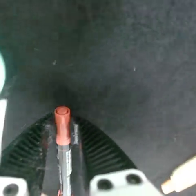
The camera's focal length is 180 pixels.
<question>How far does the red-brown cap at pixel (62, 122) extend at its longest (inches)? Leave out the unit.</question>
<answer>1.1</answer>
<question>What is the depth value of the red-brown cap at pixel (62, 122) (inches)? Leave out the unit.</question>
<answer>4.7</answer>
